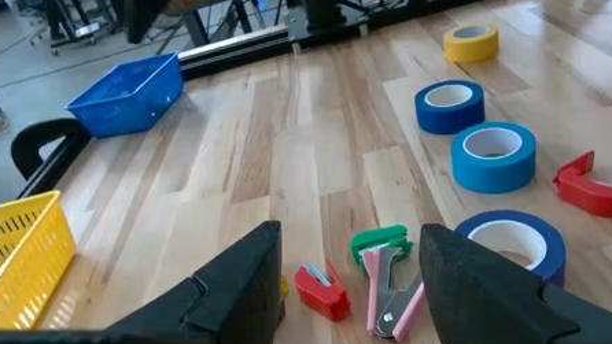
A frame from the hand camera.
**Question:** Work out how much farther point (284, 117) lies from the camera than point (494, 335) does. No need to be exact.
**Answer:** 453 mm behind.

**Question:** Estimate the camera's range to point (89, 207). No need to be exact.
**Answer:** About 469 mm from the camera.

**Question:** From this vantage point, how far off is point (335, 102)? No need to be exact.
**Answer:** Close to 521 mm.

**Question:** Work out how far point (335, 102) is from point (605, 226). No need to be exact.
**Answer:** Straight line: 314 mm.

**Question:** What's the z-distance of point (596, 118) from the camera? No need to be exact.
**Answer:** 366 mm.

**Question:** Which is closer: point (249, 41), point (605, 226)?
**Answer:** Point (605, 226), it seems.

